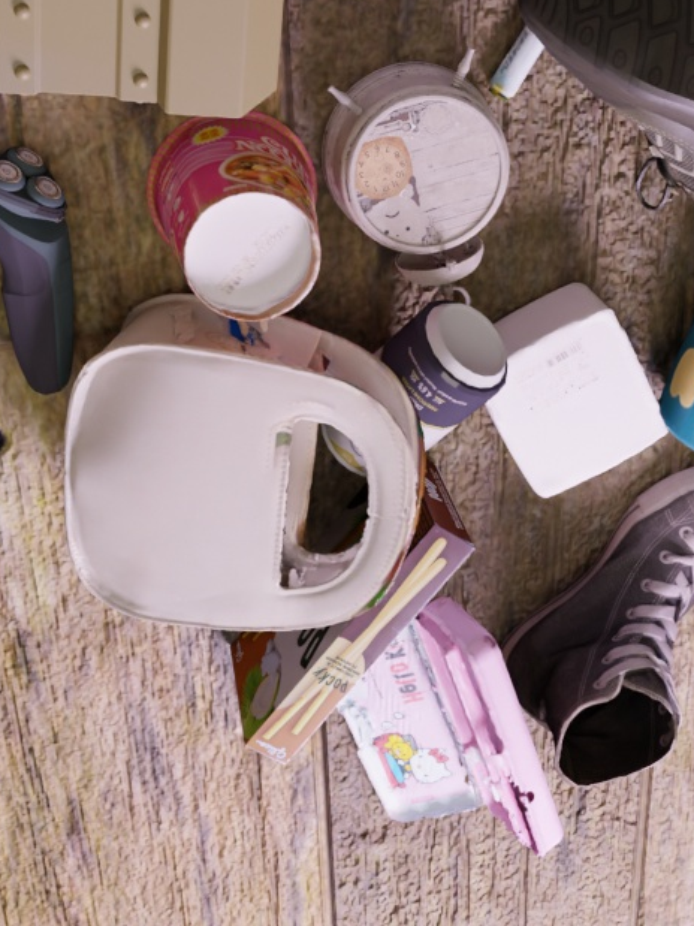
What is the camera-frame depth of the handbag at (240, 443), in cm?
79.4
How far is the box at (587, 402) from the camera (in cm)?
86.2
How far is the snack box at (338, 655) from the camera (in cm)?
86.3
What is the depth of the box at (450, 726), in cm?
94.4
